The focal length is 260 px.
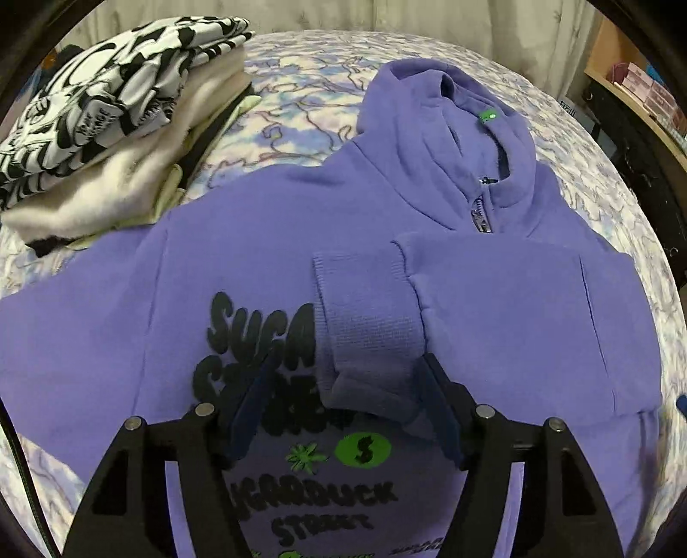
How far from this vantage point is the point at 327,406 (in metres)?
0.122

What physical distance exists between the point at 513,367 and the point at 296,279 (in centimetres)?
13.7

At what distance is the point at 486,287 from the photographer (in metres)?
0.149

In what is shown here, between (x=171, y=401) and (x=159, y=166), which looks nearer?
(x=171, y=401)

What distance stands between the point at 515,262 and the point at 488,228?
3.5 cm

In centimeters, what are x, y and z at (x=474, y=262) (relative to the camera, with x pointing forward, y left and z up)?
(15.6, -8.5, 1.9)

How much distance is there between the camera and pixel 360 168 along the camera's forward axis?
0.179 metres

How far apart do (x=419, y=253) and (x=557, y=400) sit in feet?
0.453

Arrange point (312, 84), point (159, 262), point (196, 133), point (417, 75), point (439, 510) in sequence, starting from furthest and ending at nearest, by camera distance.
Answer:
point (312, 84), point (417, 75), point (196, 133), point (159, 262), point (439, 510)

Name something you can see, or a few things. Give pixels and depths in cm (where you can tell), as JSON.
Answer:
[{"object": "purple zip hoodie", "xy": [241, 257], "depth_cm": 14.6}, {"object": "floral bed cover", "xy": [301, 98], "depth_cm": 26.1}, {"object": "wooden shelf", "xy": [605, 53]}]

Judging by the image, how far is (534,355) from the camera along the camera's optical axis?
132mm

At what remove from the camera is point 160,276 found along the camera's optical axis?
13.5cm

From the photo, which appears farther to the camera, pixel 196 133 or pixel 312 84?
pixel 312 84

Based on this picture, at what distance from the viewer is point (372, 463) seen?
11.1cm

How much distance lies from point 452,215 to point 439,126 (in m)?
0.102

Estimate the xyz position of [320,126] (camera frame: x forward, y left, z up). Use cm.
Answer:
(23.3, 2.3, 16.9)

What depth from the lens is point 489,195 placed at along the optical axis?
0.190 meters

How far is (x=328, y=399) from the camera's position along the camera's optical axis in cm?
12.1
